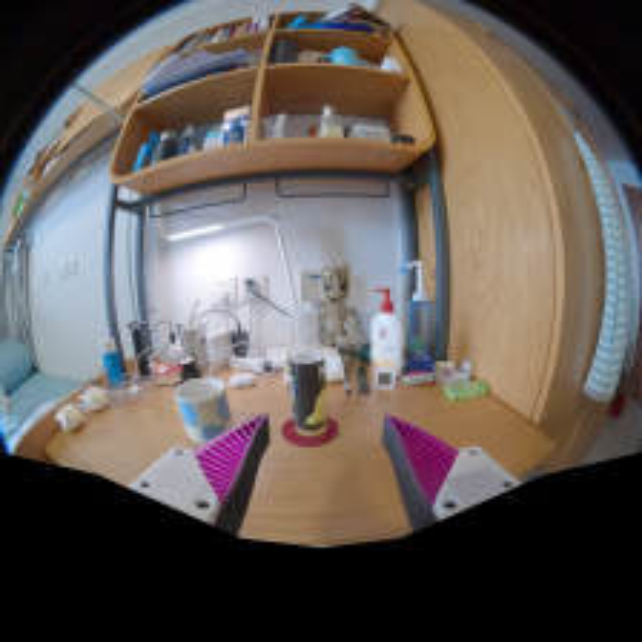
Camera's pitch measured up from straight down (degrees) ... 79°
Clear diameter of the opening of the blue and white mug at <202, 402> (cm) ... 7.7 cm
